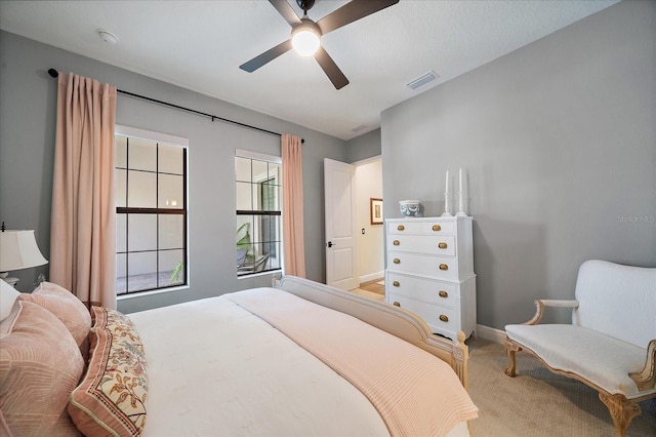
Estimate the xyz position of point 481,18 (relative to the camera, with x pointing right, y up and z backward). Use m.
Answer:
(1.24, 1.61, -1.97)

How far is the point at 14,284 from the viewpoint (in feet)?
6.23

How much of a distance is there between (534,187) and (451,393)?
7.04 feet

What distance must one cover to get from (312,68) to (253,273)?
2.68 metres

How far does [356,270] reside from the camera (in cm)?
450

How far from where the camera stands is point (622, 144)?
185cm

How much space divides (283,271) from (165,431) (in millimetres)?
2908

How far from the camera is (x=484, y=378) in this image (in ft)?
6.15

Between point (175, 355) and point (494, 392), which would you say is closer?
point (175, 355)

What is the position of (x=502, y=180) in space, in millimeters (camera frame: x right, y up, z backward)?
(1758, 387, -2445)

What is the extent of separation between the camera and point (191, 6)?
1.81 meters

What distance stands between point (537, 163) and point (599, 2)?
1.22 meters

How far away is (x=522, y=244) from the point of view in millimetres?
2324

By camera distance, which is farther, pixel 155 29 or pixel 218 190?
pixel 218 190

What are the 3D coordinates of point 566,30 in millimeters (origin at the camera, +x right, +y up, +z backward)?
(2039, 1610, -2080)

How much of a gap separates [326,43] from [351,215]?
2.78 metres

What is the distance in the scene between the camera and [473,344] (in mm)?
2422

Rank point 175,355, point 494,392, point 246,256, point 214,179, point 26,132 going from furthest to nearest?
point 246,256 → point 214,179 → point 26,132 → point 494,392 → point 175,355

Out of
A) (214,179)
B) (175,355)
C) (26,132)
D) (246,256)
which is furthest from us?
(246,256)

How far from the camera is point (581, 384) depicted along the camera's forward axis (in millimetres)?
1752

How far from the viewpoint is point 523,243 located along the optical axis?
232cm

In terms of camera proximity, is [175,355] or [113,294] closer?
[175,355]

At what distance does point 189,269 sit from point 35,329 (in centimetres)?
217
